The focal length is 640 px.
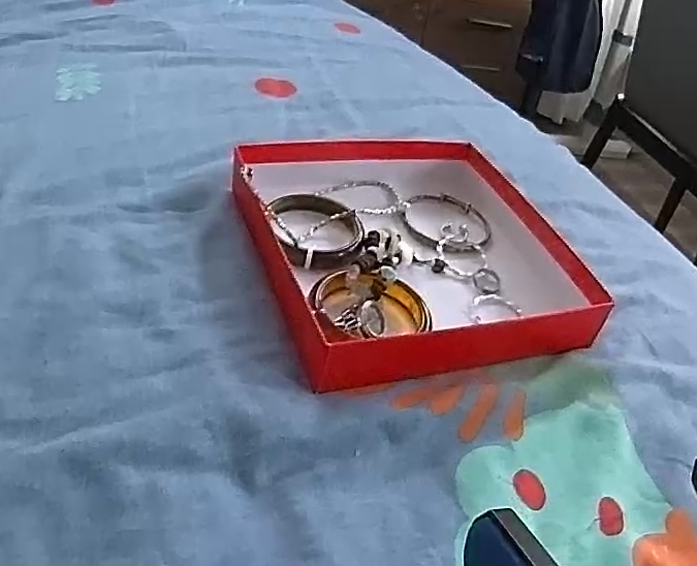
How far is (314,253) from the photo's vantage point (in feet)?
1.35

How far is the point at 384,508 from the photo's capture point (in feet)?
0.93

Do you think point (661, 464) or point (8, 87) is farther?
point (8, 87)

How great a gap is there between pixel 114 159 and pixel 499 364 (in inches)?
12.48

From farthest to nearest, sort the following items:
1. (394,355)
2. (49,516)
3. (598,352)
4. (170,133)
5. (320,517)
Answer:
(170,133) > (598,352) > (394,355) > (320,517) > (49,516)

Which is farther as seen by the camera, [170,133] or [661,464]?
[170,133]

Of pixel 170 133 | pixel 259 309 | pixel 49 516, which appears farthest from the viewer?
pixel 170 133

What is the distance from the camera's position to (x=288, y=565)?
0.826ft

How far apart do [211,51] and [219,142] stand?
0.791ft

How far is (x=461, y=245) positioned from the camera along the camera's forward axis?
1.519ft

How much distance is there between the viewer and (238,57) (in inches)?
27.17

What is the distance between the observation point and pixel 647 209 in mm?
1802

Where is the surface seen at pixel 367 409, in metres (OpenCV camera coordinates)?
(0.011, 0.064, 0.324)

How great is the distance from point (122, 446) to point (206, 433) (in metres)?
0.04

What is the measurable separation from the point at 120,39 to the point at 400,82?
33.3 centimetres

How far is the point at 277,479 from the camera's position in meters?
0.28

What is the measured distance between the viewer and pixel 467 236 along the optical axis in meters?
0.47

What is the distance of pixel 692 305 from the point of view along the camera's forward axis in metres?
0.48

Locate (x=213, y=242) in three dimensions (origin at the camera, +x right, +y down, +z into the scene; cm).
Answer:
(-8.6, -2.6, 40.1)

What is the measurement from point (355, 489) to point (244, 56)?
0.56m

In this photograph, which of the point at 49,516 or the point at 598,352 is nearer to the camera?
the point at 49,516

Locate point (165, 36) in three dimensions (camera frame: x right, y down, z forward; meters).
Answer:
(-0.207, -0.302, 0.707)

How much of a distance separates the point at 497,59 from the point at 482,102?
1.39 meters
